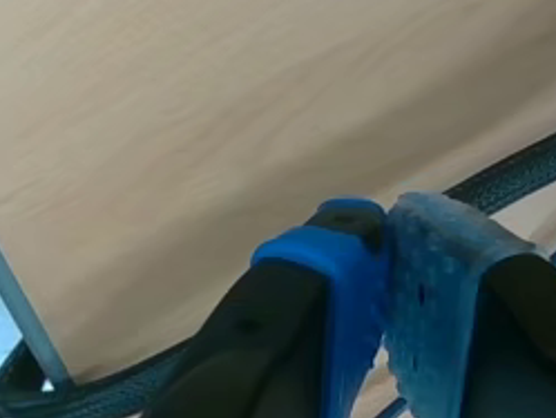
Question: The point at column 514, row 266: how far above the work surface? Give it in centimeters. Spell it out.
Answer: eighteen centimetres

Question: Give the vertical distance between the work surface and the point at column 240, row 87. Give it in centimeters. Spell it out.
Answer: zero centimetres

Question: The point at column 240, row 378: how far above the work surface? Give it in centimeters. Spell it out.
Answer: twenty centimetres

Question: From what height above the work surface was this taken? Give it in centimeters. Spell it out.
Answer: twenty-seven centimetres

